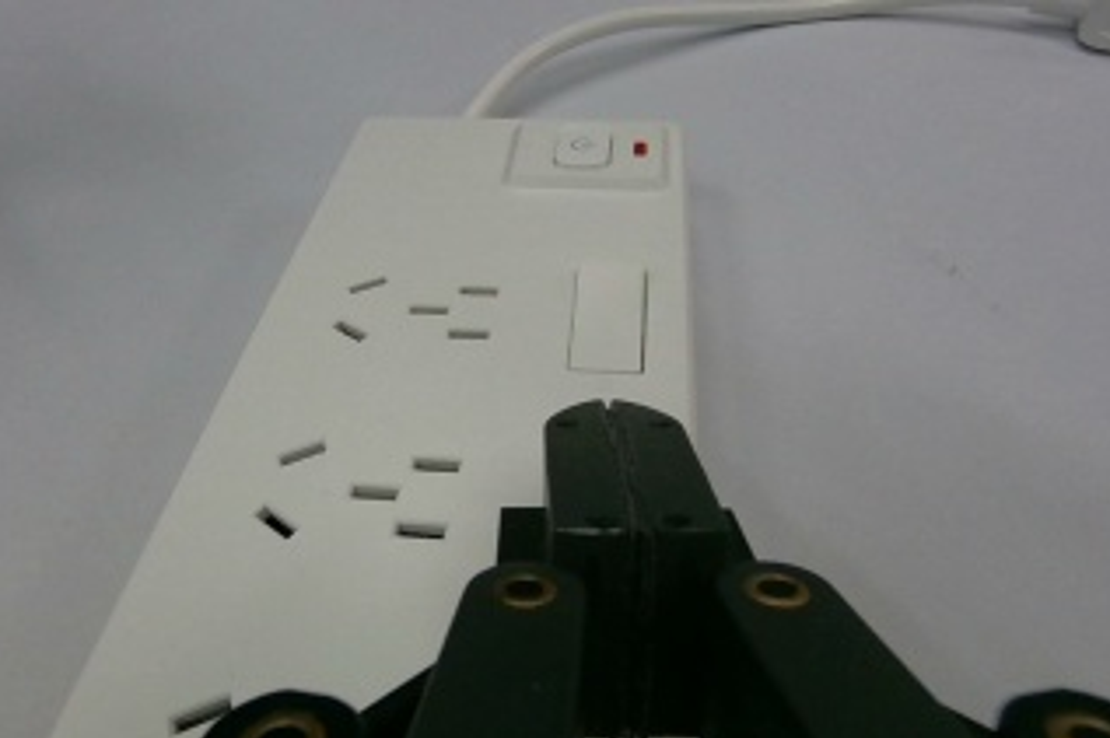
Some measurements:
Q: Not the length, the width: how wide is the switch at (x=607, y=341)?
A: Just about 1.3 cm.
